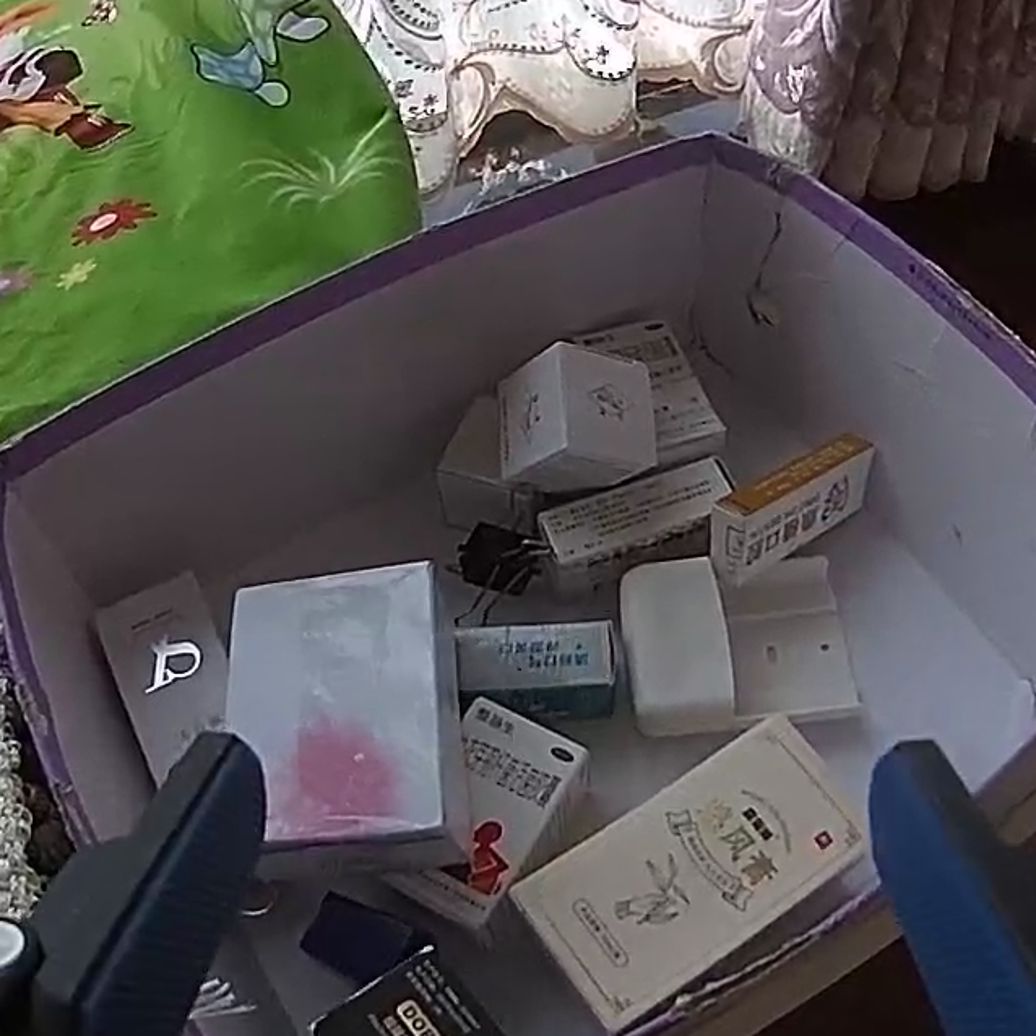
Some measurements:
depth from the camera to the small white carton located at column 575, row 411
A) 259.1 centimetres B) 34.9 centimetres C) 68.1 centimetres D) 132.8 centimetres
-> B
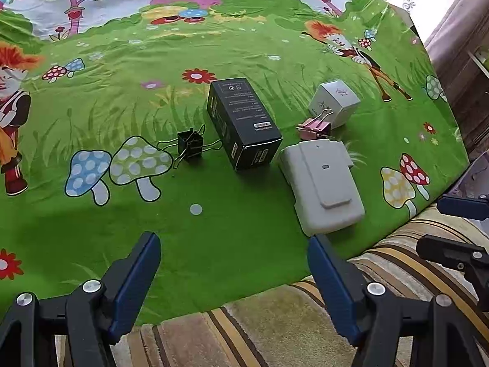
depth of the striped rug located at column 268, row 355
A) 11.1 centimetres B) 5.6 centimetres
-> A
